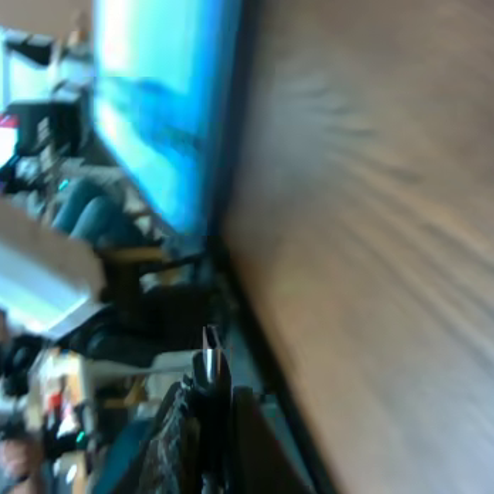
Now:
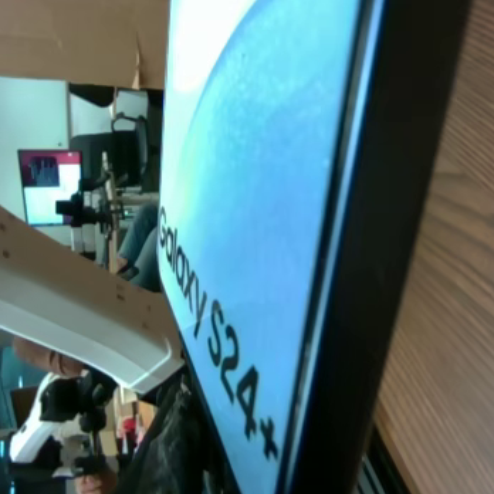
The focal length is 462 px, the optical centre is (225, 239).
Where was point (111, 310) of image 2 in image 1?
[28, 243]
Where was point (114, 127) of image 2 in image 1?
[53, 97]
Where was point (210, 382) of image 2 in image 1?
moved
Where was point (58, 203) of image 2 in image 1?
out of view
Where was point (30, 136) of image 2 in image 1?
out of view
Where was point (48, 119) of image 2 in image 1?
out of view
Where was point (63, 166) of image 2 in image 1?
out of view
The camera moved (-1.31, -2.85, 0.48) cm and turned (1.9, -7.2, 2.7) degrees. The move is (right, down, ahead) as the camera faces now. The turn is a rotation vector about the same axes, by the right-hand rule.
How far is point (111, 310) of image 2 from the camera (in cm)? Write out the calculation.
Same point in image 1: (28, 243)
Lens distortion: small
Corrected for the turn = (28, 243) rotated by (-1.9, 7.2, -2.7) degrees = (94, 265)
Shift in y = 265 - 310 = -45 px
Pixels from centre = 265 - 239 = 26 px
Depth = (focal length * move down - pixels from centre * move ahead) / shift = (462 * (-2.85) - 26 * 0.48) / (-45) = (-1316.7 - 12.48) / (-45) = -1329.18 / (-45) = 29.5 cm
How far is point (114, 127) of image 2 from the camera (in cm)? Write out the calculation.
Same point in image 1: (53, 97)
Lens distortion: small
Corrected for the turn = (53, 97) rotated by (-1.9, 7.2, -2.7) degrees = (112, 125)
Shift in x = 112 - 114 = -2 px, too small to triangulate
Depth by eye ~ 408.6 cm
